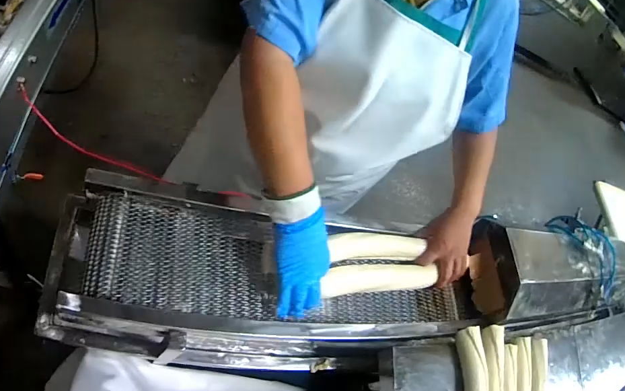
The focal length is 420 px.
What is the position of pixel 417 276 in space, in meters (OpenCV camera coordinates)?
(0.190, 0.147, 0.719)

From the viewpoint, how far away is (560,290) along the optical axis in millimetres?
768

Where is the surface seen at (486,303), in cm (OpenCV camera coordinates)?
(34.7, 21.7, 74.5)

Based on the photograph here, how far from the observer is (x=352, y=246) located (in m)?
0.739

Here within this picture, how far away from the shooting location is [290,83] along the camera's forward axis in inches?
20.72

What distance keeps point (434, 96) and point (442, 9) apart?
134mm

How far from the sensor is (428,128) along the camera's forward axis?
0.647 metres

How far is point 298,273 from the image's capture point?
564mm

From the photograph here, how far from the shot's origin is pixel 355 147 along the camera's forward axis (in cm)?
66.4

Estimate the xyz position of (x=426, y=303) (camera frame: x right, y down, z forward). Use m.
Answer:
(0.220, 0.207, 0.750)

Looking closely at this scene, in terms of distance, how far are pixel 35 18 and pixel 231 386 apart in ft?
2.672

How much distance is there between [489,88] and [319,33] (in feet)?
1.160

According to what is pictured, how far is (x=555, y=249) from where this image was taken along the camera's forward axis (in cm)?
79.2

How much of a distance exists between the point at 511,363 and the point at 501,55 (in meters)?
0.563

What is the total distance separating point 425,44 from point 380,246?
35.8 cm

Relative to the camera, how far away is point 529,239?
29.81 inches

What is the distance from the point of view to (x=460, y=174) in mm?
755
